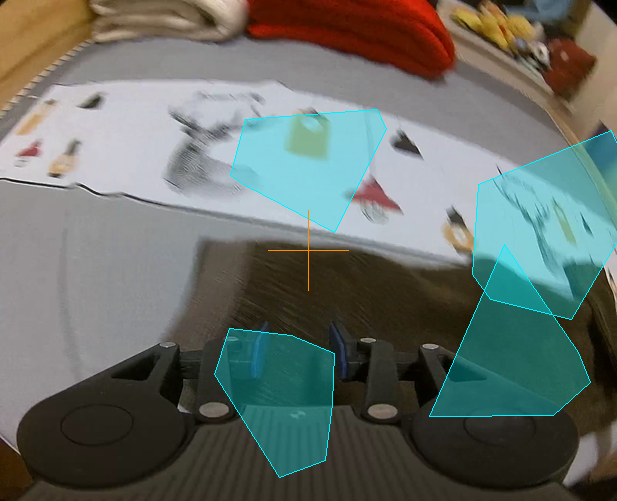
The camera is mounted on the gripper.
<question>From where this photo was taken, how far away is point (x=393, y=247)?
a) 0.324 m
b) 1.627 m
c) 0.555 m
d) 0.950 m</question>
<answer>a</answer>
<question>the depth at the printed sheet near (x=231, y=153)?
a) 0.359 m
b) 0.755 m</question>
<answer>a</answer>
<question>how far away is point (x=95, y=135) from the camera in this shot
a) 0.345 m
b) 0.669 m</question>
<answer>a</answer>
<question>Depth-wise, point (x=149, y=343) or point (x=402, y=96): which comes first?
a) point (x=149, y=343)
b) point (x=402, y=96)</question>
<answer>a</answer>
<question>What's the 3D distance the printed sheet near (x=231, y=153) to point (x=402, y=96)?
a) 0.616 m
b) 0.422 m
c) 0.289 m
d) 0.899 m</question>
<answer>b</answer>
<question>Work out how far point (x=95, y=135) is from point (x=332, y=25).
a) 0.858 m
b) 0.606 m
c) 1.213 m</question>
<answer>b</answer>
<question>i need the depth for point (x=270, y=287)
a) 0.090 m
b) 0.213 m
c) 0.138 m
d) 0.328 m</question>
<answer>b</answer>
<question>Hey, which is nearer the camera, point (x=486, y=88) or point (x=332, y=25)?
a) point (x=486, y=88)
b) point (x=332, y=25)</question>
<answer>b</answer>
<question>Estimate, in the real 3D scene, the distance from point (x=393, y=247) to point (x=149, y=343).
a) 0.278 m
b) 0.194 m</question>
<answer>a</answer>
